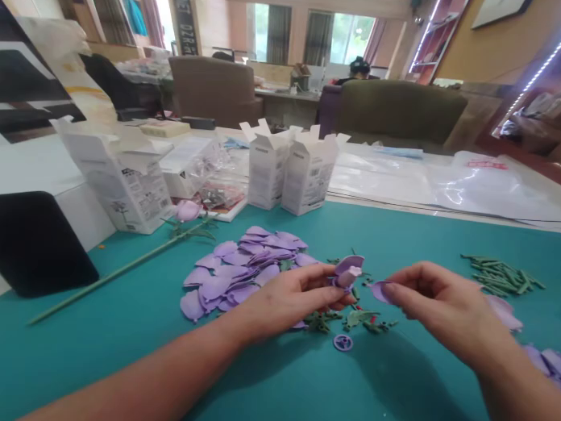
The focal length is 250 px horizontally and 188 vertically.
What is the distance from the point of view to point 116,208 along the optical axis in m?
0.44

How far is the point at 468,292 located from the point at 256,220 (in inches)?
16.29

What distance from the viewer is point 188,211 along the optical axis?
17.49 inches

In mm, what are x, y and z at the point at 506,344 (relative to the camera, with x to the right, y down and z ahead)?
(168, 132, 164)

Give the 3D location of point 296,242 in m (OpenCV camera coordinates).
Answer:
(0.030, 0.077, 0.450)

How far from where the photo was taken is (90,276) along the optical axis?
0.37 m

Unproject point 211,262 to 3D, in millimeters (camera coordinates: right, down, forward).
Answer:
(-108, 110, 412)

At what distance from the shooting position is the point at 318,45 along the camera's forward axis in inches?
214.15

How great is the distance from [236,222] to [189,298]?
0.23 m

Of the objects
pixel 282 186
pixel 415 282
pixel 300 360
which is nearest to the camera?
pixel 415 282

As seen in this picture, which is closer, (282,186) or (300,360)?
(300,360)

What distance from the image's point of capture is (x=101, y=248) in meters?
0.44

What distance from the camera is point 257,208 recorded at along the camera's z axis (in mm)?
585

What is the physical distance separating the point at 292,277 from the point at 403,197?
55.0 cm

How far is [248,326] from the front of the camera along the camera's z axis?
0.21 m

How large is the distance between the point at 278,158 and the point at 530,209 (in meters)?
0.75

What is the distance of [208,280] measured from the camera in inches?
14.25

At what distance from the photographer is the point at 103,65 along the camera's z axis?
2.56m

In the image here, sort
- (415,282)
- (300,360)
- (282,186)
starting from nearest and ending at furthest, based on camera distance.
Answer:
1. (415,282)
2. (300,360)
3. (282,186)

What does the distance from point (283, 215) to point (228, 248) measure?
0.592 feet

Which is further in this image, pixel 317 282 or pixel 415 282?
pixel 317 282

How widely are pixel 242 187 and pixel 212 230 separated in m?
0.18
